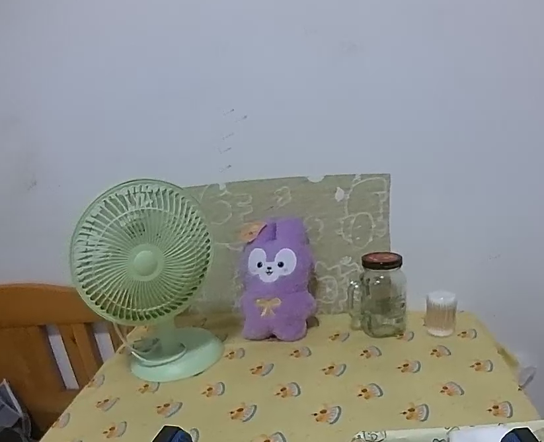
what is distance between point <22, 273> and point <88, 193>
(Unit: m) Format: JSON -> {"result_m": 0.307}
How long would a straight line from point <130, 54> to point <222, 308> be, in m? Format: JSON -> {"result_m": 0.580}
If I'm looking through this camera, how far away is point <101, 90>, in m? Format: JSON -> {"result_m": 0.800}
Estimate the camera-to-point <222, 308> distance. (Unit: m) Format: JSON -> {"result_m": 0.845}
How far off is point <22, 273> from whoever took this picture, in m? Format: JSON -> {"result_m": 0.911}
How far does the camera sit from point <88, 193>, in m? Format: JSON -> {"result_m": 0.844}
